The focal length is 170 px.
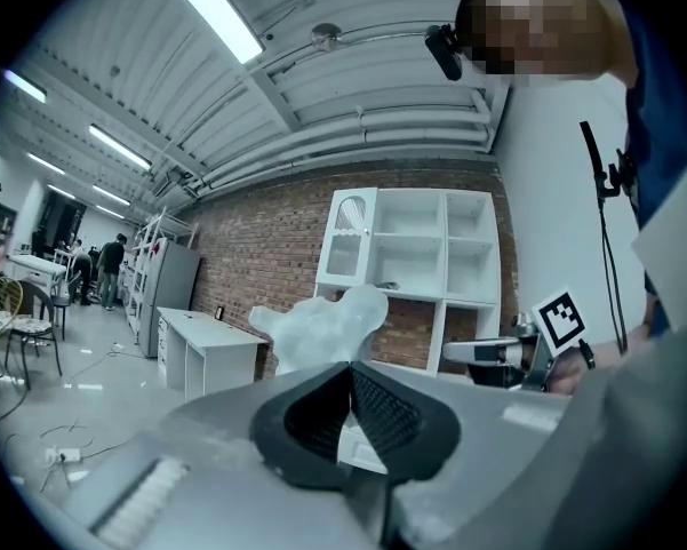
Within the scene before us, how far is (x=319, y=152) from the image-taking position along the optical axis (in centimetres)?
149.9

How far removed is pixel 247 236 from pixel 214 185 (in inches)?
45.76

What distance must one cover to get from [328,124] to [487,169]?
1375mm

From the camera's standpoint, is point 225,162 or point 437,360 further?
point 225,162

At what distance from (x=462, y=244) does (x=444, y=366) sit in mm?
721

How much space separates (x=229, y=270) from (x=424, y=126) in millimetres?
2347

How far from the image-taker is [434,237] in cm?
83.9

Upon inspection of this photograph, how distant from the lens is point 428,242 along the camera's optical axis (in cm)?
91.3

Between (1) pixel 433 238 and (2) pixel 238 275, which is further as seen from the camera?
(2) pixel 238 275

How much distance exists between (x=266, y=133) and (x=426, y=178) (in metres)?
1.80

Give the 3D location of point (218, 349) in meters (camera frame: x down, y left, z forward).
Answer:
(0.487, 0.812, 0.932)

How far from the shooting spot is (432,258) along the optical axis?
3.316 ft

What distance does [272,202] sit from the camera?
68.17 inches

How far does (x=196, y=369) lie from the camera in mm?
928

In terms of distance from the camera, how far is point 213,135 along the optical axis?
4.925ft

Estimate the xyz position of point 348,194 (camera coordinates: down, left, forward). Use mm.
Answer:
(-515, -30, 1046)

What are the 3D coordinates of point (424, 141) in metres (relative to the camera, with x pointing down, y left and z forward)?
(-1.101, -0.668, 1.127)

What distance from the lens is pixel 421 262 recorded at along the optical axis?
1.03m

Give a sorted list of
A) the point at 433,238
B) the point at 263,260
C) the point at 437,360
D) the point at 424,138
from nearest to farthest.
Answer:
the point at 437,360 < the point at 433,238 < the point at 424,138 < the point at 263,260

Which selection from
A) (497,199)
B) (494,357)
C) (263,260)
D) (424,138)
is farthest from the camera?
(263,260)

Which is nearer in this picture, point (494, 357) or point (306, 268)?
point (494, 357)

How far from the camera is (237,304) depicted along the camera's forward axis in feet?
5.16

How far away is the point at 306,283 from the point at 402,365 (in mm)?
920
